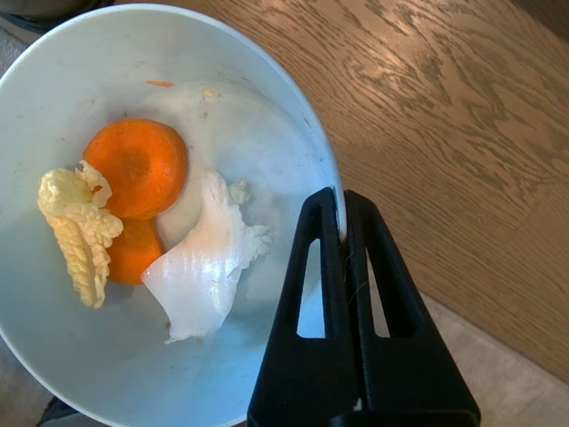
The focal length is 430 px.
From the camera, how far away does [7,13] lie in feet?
1.92

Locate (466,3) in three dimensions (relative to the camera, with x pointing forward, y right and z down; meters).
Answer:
(0.599, 0.258, -0.298)

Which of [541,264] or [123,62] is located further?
[541,264]

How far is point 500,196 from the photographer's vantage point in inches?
26.60

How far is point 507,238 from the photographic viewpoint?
695 millimetres

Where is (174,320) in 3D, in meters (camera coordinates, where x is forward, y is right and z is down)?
(0.156, -0.040, 0.039)

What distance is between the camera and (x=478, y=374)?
772 mm

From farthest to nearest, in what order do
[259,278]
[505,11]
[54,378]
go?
[505,11] → [259,278] → [54,378]

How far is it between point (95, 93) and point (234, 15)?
0.54 meters

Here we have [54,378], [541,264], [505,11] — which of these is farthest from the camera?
[541,264]

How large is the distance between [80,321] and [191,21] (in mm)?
107

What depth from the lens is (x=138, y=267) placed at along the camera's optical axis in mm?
164

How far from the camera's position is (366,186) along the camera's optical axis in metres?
0.67

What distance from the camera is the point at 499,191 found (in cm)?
67.3

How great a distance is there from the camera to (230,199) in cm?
15.3

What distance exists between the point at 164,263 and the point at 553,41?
0.68m

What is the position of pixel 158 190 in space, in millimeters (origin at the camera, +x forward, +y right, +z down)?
(156, -45, -8)

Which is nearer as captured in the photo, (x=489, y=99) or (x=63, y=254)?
(x=63, y=254)

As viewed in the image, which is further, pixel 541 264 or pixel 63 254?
pixel 541 264

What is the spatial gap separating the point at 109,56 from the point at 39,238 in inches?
2.68

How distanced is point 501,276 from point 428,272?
126mm

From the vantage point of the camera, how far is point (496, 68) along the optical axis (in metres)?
0.62

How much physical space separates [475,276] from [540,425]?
355mm
